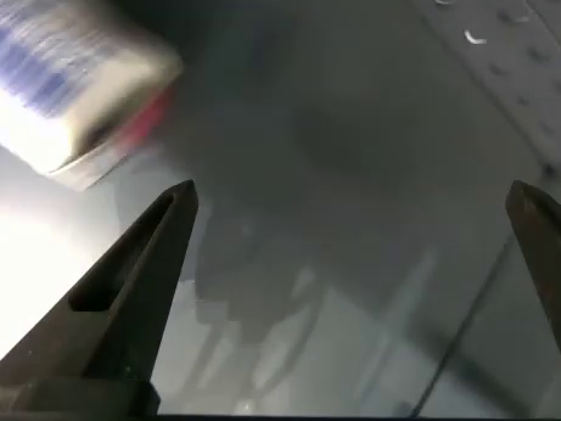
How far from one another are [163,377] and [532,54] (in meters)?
0.251

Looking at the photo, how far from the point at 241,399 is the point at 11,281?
0.106m

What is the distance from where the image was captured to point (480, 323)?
0.777 ft

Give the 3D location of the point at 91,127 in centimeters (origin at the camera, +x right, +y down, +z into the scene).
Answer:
(-5.5, -2.4, 12.4)

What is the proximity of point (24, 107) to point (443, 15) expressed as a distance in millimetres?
214

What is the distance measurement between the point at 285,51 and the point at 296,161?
57mm

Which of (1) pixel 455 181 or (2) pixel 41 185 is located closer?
(2) pixel 41 185

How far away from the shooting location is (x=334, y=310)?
0.206 metres

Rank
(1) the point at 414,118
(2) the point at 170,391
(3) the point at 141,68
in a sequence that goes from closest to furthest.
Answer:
(3) the point at 141,68, (2) the point at 170,391, (1) the point at 414,118

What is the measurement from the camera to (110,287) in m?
0.091

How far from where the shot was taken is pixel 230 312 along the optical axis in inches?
7.45

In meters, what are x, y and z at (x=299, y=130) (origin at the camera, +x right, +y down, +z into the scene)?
(0.010, -0.040, 0.207)

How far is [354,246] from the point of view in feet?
0.696

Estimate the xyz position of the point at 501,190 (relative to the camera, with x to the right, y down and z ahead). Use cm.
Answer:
(14.3, -1.3, 24.9)

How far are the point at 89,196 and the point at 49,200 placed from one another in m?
0.014

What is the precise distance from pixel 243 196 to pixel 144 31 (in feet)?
0.280

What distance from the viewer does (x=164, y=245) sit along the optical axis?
105 millimetres

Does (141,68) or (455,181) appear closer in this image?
(141,68)

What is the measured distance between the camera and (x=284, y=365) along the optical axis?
0.642 ft

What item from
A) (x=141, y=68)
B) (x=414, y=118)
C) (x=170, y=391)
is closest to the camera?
(x=141, y=68)

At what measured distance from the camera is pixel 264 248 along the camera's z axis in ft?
0.644

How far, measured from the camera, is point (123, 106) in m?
0.132
